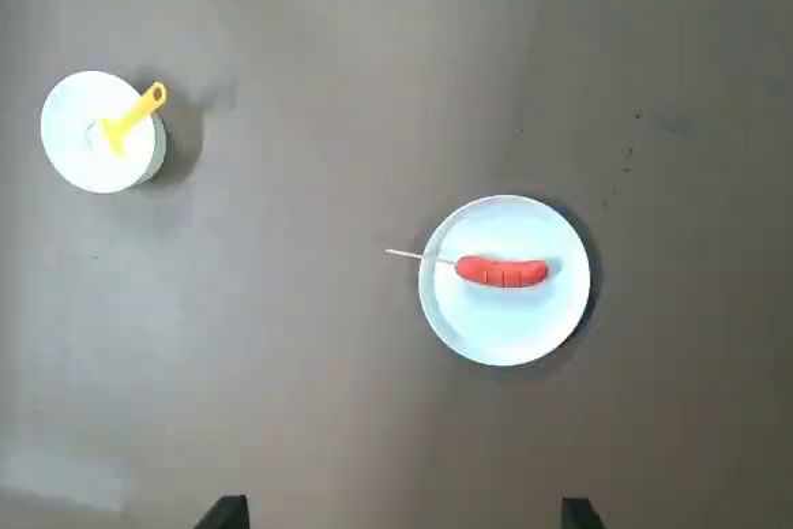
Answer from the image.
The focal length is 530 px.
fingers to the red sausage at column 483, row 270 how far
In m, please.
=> About 0.416 metres from the red sausage at column 483, row 270.
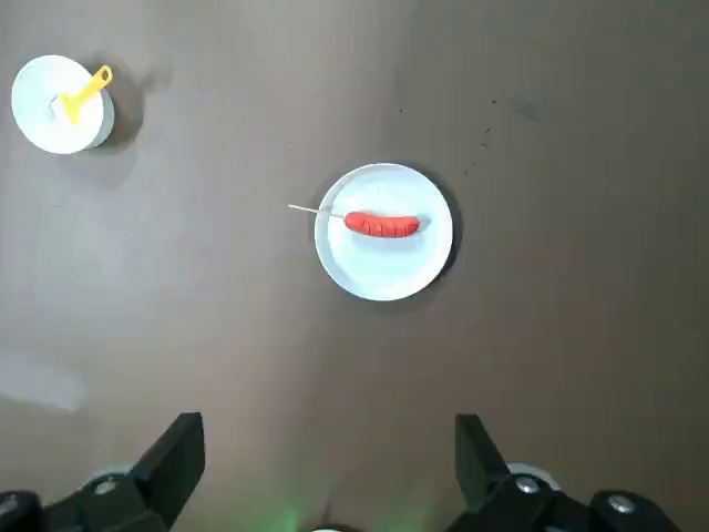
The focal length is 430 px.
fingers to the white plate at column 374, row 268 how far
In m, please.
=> About 0.446 metres from the white plate at column 374, row 268.
